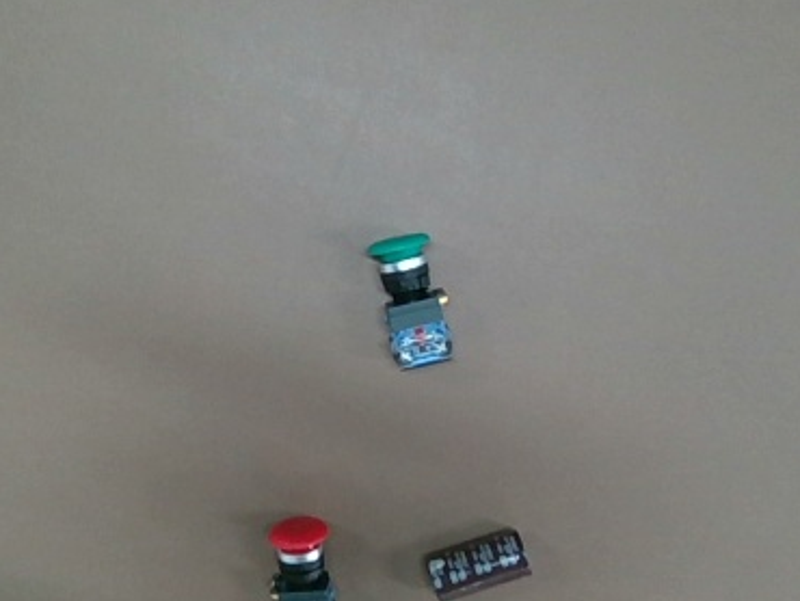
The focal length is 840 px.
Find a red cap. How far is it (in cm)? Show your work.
Position in the image: (295, 537)
Endpoints: (271, 540), (326, 529)
Span in the image = sqrt((326 - 271)^2 + (540 - 529)^2) = 56 px
Physical span ≈ 3.5 cm
Distance from the camera = focal length * physical span / span in the image = 840 * 3.5 / 56 = 52.5 cm
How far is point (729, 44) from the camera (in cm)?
50.5
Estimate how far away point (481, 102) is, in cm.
51.3
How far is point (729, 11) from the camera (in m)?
0.502
